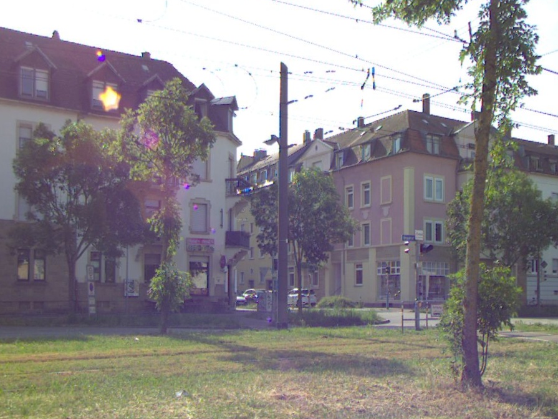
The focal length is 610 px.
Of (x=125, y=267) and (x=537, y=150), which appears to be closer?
(x=125, y=267)

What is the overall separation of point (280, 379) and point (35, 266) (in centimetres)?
3035

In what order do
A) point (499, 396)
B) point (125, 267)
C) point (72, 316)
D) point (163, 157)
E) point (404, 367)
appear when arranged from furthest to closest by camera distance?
point (125, 267), point (72, 316), point (163, 157), point (404, 367), point (499, 396)

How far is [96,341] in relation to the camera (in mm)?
13380

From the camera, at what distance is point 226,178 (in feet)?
143

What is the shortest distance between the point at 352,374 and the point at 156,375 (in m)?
2.76

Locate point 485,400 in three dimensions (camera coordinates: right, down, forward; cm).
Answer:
(223, 199, 662)

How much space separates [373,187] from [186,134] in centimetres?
3924

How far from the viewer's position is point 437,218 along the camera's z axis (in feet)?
175

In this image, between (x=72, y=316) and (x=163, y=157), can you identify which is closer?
(x=163, y=157)

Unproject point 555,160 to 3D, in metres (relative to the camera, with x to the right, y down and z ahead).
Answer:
(27.27, -4.52, 63.39)

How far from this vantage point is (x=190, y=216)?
134ft

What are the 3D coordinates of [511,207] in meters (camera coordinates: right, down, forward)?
(15.12, -0.06, 41.24)

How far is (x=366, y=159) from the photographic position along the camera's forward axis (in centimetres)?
5550

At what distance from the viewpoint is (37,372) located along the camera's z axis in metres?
8.61

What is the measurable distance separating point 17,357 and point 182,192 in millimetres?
30507

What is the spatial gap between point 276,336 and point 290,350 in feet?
8.40

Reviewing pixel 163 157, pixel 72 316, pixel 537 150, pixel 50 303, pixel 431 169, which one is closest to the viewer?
pixel 163 157

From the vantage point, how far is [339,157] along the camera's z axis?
59475 mm

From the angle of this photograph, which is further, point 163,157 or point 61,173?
point 61,173

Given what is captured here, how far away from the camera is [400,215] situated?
170 feet

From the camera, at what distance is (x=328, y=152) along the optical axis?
60.8 metres

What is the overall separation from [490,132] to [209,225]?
34263 millimetres
